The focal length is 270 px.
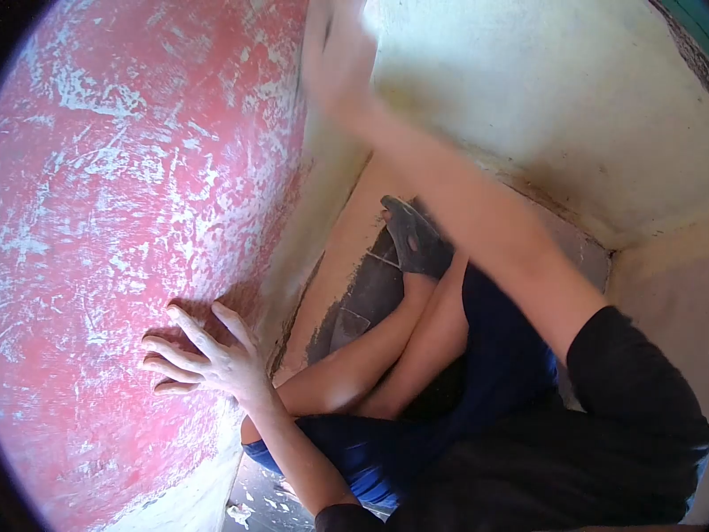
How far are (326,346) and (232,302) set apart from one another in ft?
0.963

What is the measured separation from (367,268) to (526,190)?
0.415 metres

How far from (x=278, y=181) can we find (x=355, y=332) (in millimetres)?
364

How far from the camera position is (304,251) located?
19.59 inches

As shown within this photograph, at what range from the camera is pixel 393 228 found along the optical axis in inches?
19.70

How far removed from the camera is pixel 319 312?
59.0cm

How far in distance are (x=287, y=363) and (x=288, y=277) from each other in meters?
0.225

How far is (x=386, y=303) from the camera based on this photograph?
570 millimetres

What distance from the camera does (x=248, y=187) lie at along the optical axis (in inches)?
10.81

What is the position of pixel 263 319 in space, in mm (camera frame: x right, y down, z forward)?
(-156, 91, 441)

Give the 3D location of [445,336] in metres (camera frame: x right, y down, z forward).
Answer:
(0.146, 0.114, 0.414)

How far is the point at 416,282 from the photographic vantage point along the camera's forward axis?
498 millimetres

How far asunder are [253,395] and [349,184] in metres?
0.443

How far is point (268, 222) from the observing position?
1.130 ft

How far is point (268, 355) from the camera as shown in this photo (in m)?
0.506

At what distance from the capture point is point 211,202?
0.756 ft

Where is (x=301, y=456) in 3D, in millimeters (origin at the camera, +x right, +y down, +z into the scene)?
(-81, 267, 312)

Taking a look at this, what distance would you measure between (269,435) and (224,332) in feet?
0.513
